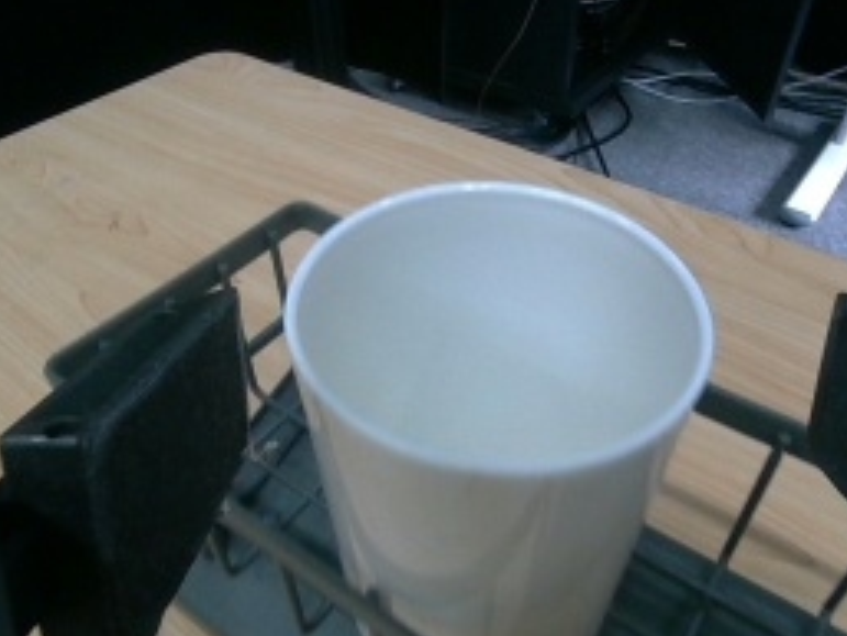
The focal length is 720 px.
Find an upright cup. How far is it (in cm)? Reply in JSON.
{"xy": [502, 400], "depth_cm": 17.4}
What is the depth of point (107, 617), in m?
0.065
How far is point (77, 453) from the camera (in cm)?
6.1
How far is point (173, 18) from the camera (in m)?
1.194
